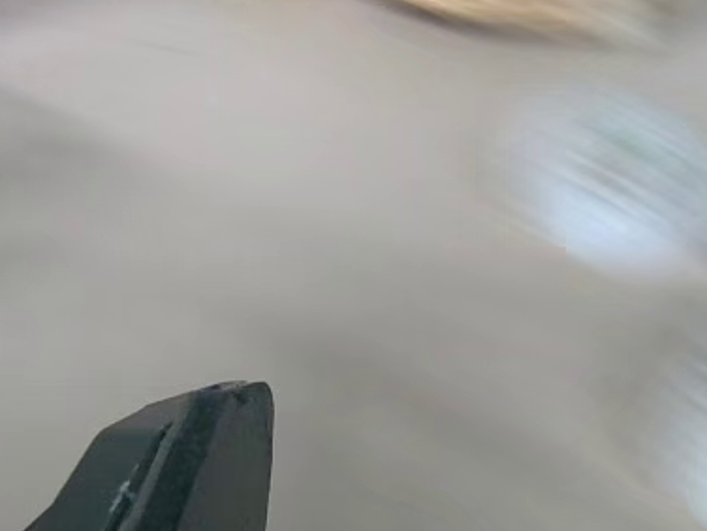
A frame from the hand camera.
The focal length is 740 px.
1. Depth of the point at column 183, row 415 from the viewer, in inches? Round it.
Around 3 inches.
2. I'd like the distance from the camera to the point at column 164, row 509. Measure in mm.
66 millimetres, roughly.
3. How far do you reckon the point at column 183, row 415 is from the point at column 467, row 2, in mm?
Around 405 millimetres, point to point.
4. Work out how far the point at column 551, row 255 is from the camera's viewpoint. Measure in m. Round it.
It's roughly 0.27 metres from the lens.
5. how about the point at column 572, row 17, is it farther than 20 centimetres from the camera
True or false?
True.
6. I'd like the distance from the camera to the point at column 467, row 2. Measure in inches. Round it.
17 inches or so.
